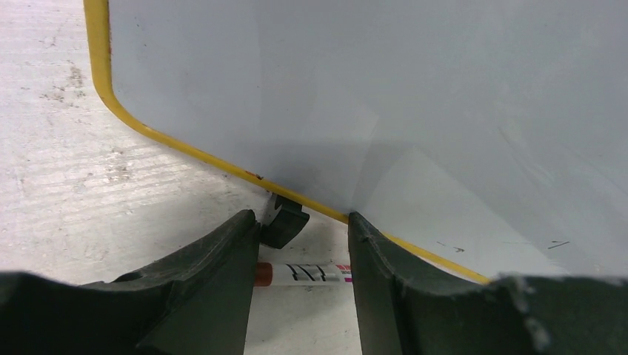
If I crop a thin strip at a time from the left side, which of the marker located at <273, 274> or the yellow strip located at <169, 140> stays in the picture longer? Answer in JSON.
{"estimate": "the marker"}
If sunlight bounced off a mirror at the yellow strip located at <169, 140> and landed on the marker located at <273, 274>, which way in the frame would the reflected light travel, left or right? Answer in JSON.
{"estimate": "right"}
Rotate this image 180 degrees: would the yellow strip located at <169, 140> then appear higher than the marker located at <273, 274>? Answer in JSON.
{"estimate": "no"}
